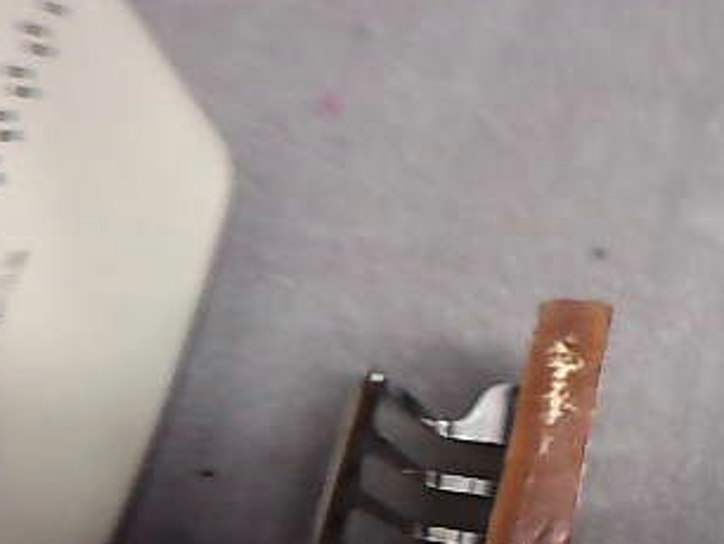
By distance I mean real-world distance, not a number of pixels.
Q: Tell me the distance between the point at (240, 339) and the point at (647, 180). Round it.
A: 17 cm
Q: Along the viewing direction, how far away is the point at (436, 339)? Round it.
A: 41 cm
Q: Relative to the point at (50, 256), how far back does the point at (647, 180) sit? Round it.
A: 8 cm
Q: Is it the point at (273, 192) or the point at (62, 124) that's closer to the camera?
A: the point at (62, 124)
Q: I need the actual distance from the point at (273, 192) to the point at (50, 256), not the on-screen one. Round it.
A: 14 cm
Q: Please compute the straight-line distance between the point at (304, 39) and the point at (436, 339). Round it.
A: 16 cm
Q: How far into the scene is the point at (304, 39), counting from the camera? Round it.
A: 48 cm
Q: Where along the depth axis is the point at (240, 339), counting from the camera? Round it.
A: 43 cm
